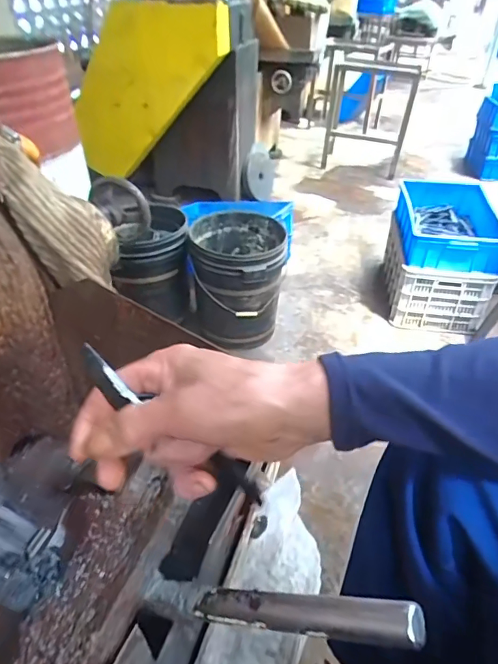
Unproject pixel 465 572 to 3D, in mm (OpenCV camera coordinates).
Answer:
(146, 162, 313)

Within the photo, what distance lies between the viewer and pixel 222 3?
2.178 metres

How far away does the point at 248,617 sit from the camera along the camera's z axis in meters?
0.270

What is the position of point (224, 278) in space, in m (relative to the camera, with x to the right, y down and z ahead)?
(-0.087, -0.191, 1.647)

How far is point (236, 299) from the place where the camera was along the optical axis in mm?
1695

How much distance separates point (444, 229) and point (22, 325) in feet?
6.708

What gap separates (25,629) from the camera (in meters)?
0.275

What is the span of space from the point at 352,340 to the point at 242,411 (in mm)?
1809

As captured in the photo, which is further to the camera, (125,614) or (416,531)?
(416,531)

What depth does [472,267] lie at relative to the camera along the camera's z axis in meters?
1.777

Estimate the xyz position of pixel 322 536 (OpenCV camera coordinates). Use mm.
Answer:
(209, 576, 1308)

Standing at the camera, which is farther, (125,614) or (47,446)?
(47,446)

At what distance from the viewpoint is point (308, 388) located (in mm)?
260

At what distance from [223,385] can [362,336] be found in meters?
1.832

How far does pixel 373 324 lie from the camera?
206.5cm

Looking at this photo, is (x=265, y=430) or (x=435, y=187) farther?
(x=435, y=187)

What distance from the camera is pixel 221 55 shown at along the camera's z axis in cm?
230.8

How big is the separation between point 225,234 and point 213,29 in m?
1.062

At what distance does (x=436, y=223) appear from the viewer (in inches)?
84.44

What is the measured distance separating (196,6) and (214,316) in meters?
1.456

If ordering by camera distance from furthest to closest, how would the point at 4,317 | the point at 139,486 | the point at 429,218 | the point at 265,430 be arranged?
1. the point at 429,218
2. the point at 4,317
3. the point at 139,486
4. the point at 265,430

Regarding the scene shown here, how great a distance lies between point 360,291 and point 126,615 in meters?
2.108

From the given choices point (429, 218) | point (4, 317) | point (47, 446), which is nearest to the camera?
point (4, 317)
